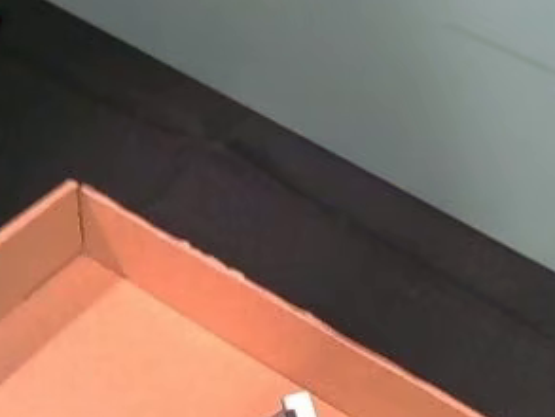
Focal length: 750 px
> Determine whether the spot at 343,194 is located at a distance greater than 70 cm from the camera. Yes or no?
No.
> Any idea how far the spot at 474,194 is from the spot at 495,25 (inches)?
6.7
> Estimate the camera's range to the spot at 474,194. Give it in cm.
70.7
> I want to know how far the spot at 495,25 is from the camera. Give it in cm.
60.3
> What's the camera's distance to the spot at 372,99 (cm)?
71.2
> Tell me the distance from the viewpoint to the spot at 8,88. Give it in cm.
40.2
